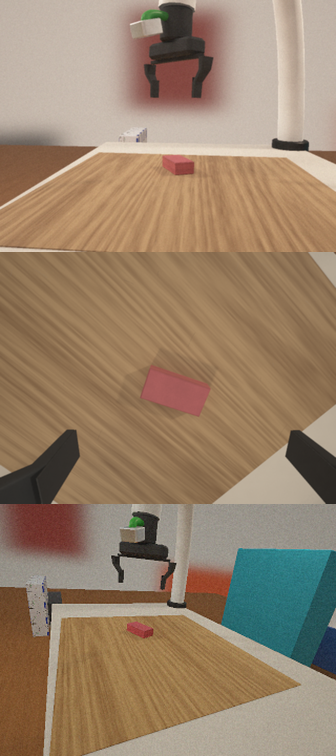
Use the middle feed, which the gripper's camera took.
Could you estimate how far the block at x=175, y=390 is from the camera in millimetres? Just the number.
207
Hey, which is nearer the camera, pixel x=258, y=365 or pixel x=88, y=479?
pixel x=258, y=365
Is pixel x=265, y=321 located more distant from the camera compared to pixel x=16, y=462? (yes/no)
No.
What's the z-distance of pixel x=18, y=258 from the camera in millimetres? Just the number.
194
What depth does the camera see pixel x=18, y=414 at in millimetres? Just the number.
237
Let me know the depth of pixel x=270, y=406. (Unit: millimetres) Just the number.
235
Measure the straight-line distance from pixel x=88, y=479 to the block at x=175, y=390. (Unit: millimetres) Just the number.
173
